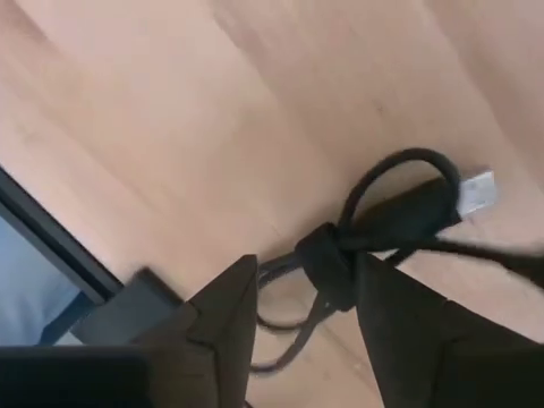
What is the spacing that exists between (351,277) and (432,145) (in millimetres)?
46

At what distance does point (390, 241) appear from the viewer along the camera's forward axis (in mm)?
112

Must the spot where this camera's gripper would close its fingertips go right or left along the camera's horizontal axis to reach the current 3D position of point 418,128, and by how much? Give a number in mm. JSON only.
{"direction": "right", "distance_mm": 31}

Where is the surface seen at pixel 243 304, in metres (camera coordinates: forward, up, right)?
(0.076, -0.021, -0.006)

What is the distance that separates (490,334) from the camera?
0.06 metres

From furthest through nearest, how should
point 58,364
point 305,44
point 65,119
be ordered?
point 65,119, point 305,44, point 58,364

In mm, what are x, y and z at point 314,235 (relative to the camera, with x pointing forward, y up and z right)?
(117, -10, 14)

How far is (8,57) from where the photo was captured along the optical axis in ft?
0.38

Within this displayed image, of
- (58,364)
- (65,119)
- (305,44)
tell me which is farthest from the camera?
(65,119)

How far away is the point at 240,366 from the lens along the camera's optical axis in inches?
3.04

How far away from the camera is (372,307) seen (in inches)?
3.51

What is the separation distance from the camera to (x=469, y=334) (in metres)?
0.06

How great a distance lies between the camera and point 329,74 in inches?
4.02

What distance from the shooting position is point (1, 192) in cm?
14.0

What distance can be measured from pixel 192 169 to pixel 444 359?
0.299ft

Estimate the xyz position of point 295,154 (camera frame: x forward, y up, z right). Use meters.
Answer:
(0.114, 0.015, 0.007)

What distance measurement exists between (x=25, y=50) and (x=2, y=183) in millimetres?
53

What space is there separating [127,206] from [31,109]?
45 millimetres

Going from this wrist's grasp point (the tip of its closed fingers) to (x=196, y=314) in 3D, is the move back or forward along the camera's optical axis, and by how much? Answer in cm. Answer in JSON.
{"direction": "back", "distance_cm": 4.2}

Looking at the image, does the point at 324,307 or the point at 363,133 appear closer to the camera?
the point at 363,133

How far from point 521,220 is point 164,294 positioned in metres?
0.13

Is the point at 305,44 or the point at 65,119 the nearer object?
the point at 305,44

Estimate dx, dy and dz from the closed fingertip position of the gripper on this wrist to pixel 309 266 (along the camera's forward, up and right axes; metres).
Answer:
(0.009, -0.001, 0.001)

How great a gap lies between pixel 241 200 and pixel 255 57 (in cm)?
4.5

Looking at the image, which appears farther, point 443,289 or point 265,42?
point 443,289

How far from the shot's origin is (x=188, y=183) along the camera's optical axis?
0.12m

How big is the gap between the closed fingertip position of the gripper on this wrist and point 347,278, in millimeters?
16
